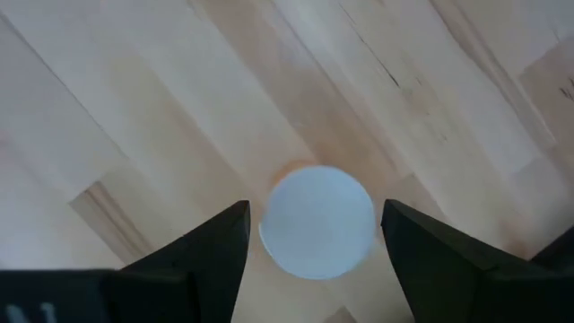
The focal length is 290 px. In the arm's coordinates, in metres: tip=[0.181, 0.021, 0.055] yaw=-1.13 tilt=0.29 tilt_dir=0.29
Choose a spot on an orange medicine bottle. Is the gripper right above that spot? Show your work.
Orange medicine bottle: pixel (316, 222)
Where the gripper would land: (318, 211)
Offset right in the image ~ -0.001 m
Offset up in the image ~ -0.004 m
Image right, in the arm's axes = (cos(yaw), sin(yaw)) = (cos(-1.13), sin(-1.13)) = (0.427, -0.904)
Image up, in the arm's axes = (-sin(yaw), cos(yaw)) = (0.904, 0.427)
Move = offset right * image right + offset up * image up = -0.001 * (0.427, -0.904) + (-0.004) * (0.904, 0.427) = (-0.004, -0.001) m
New position = tip + move = (0.181, 0.021) + (-0.004, -0.001) = (0.177, 0.020) m
Length of the move = sqrt((-0.004)**2 + (-0.001)**2) = 0.004 m
Lined up (within 0.02 m)? 0.004 < 0.02, so yes
